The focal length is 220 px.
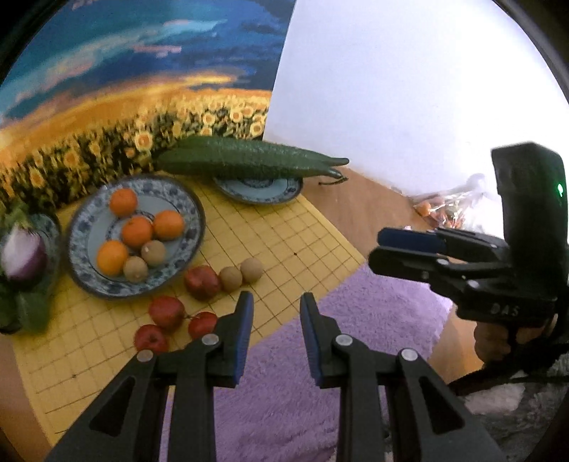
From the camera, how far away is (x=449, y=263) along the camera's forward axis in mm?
94

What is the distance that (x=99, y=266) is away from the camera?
15.4 cm

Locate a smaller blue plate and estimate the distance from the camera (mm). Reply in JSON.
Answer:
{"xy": [260, 188], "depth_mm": 310}

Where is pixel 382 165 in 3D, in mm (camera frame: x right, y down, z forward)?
(243, -172, 423)

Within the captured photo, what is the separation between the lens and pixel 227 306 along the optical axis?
201mm

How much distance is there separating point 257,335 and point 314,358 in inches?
5.03

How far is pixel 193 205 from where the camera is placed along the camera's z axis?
0.244m

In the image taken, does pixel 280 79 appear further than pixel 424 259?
Yes

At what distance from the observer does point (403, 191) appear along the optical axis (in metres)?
0.463

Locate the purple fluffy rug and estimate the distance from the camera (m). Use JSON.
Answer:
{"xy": [285, 391], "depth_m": 0.157}

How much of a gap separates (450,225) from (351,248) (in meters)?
0.354

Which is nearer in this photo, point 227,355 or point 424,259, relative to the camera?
point 227,355

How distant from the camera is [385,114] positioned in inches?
13.12

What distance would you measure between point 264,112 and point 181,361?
0.385 m

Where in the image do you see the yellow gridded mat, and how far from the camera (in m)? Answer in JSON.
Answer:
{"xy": [285, 235], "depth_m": 0.276}

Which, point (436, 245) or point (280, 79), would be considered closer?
point (436, 245)

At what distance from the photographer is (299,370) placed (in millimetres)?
173

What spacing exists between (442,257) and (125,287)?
25.7 centimetres

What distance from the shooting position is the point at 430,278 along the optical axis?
4.01 inches

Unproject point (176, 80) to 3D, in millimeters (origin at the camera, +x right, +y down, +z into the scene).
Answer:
(-129, -213, 206)

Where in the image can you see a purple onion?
(23, 251)
